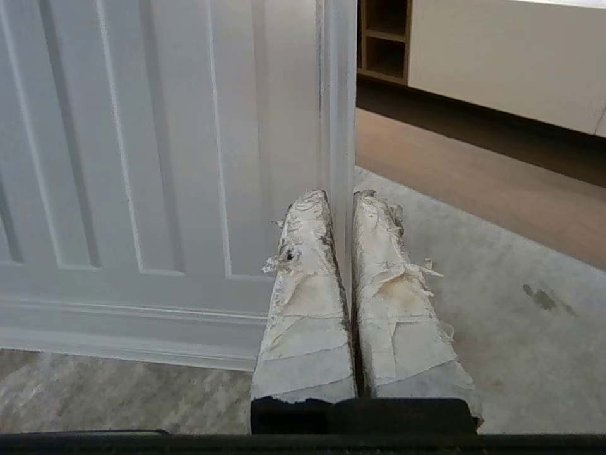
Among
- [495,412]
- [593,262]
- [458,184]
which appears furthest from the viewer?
[458,184]

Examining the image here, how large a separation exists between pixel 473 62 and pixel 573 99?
0.288 m

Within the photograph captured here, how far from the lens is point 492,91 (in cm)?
120.0

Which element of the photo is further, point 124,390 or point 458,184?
point 458,184

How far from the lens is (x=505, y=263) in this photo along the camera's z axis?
0.916 m

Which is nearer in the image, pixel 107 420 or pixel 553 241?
pixel 107 420

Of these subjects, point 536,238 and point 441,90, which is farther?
point 441,90

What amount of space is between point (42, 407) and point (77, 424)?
0.091 m

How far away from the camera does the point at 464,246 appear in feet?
3.189

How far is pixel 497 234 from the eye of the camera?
99.0 cm

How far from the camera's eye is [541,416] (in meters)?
0.678

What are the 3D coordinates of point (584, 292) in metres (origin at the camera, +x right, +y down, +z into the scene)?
(0.591, 0.136, 0.845)

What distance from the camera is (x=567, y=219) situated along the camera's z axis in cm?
100.7

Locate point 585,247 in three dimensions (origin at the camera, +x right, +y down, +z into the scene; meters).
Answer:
(0.658, 0.047, 0.937)

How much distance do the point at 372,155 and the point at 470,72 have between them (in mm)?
376

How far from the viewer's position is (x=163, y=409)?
2.468 ft

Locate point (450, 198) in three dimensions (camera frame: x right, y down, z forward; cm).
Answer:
(40.1, -7.8, 110.9)

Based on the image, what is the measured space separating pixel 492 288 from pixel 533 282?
94mm

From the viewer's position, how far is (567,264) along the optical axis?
2.956 feet

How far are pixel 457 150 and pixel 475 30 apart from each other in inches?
13.38

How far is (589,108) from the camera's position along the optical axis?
3.441 ft

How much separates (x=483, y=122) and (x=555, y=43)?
0.373 metres

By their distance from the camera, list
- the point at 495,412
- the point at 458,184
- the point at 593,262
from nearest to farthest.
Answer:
the point at 495,412, the point at 593,262, the point at 458,184
